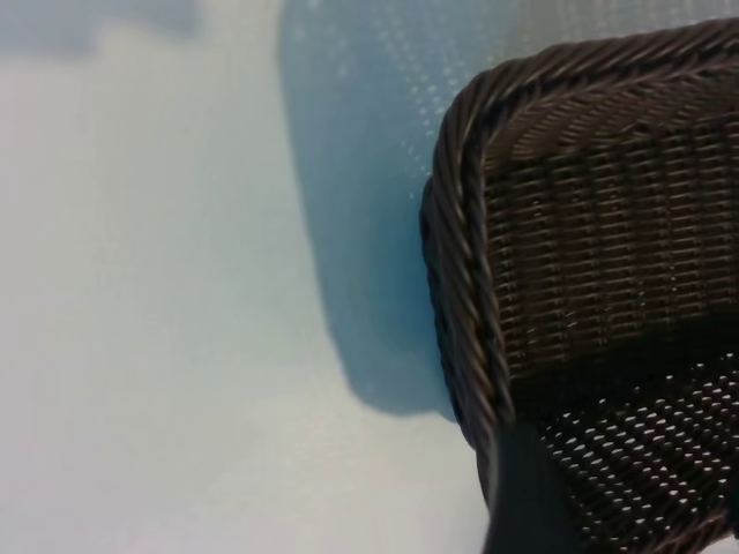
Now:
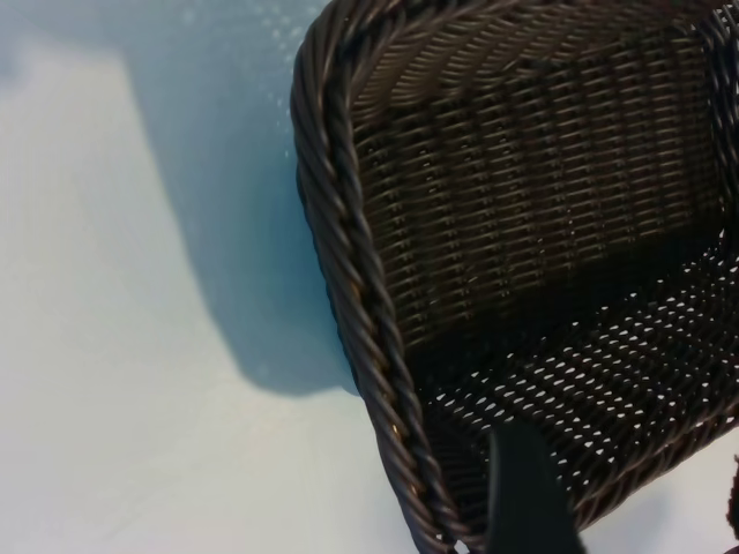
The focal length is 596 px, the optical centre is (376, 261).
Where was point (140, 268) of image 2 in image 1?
[278, 286]
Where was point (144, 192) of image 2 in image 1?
[290, 220]
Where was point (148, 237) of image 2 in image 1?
[288, 259]
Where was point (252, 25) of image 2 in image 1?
[394, 83]
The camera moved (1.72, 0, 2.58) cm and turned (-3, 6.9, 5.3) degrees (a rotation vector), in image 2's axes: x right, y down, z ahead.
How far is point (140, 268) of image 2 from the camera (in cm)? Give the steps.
Match in image 1: (278, 286)
Lens distortion: small
Without the rotation = (278, 286) rotated by (3, -6.9, -5.3) degrees = (204, 268)
Parallax in x = 204 - 140 = 64 px
Pixels from centre = 204 - 376 = -172 px
Depth = (focal length × move right - pixels from centre × move ahead) / parallax = (596 × 1.72 - (-172) × 2.58) / 64 = (1025.12 - (-443.76)) / 64 = 1468.88 / 64 = 23.0 cm
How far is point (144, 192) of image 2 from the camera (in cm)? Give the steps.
Match in image 1: (290, 220)
Lens distortion: small
Without the rotation = (290, 220) rotated by (3, -6.9, -5.3) degrees = (210, 199)
Parallax in x = 210 - 144 = 66 px
Pixels from centre = 210 - 376 = -166 px
Depth = (focal length × move right - pixels from centre × move ahead) / parallax = (596 × 1.72 - (-166) × 2.58) / 66 = (1025.12 - (-428.28)) / 66 = 1453.4 / 66 = 22.0 cm
